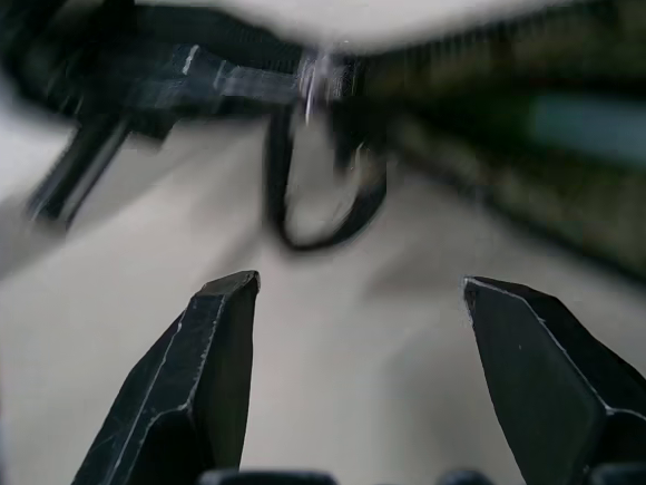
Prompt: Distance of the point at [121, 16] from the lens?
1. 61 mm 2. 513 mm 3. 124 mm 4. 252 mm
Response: 3.

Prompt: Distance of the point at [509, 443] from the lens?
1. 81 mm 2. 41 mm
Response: 1.

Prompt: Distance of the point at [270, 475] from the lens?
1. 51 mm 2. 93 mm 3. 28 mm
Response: 1.

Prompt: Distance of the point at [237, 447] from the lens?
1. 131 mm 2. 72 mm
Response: 2.

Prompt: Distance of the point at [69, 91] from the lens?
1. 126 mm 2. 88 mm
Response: 1.

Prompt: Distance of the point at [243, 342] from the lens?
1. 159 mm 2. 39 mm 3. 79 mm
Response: 3.

